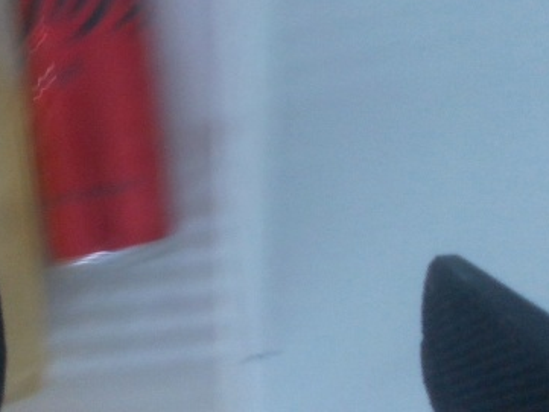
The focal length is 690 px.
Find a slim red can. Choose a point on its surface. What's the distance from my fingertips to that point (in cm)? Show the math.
Where the fingertips would meet: pixel (217, 307), depth ~ 11.9 cm
Slim red can: pixel (87, 78), depth ~ 26.3 cm
Ahead = object depth - fingertip depth = 26.3 - 11.9 = 14.4 cm
Right of the fingertips ~ -4.5 cm
Down from the fingertips ~ -5.3 cm
Straight-line distance = sqrt(ahead**2 + right**2 + down**2) = sqrt(14.4**2 + (-4.5)**2 + (-5.3)**2) = 16.0 cm
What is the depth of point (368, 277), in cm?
32.3
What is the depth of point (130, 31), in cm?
27.1
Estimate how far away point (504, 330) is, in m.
0.09
